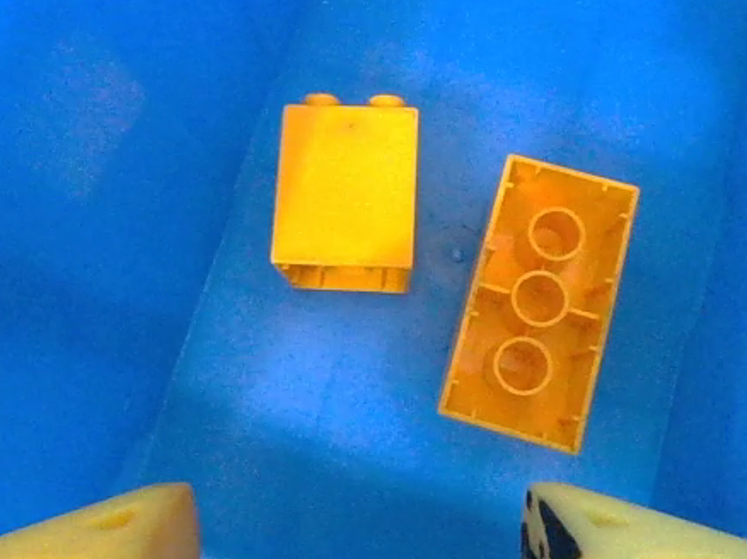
If the orange lego near <544, 288> were moved to the other side of the yellow lego near <347, 174>, which way would it travel in the picture, right or left?
[A] left [B] right
Answer:
[A] left
After a pan to centre the orange lego near <544, 288> that goes twice as far as needed, on which side of centre does the orange lego near <544, 288> end up, right or left?
[A] right [B] left
Answer:
[B] left
In standard image coordinates, where y grows downward, which of the orange lego near <544, 288> or the yellow lego near <347, 174> has the smaller y value?
[A] the yellow lego [B] the orange lego
Answer:
[A] the yellow lego
